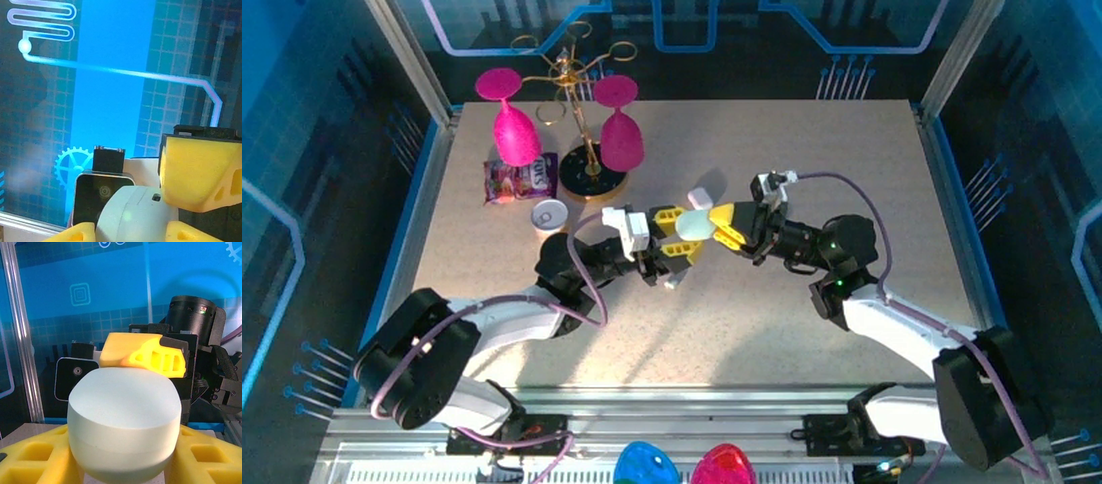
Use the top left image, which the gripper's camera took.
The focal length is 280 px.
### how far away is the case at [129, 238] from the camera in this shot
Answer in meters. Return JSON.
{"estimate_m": 0.08}

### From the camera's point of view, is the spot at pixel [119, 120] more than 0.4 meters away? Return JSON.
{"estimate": true}

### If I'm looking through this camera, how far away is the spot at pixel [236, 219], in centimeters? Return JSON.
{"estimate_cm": 16}

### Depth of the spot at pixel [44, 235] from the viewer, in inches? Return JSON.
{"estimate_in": 34}

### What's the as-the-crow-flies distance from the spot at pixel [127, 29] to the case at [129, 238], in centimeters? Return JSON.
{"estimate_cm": 69}

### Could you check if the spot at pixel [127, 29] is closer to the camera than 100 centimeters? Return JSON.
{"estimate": true}

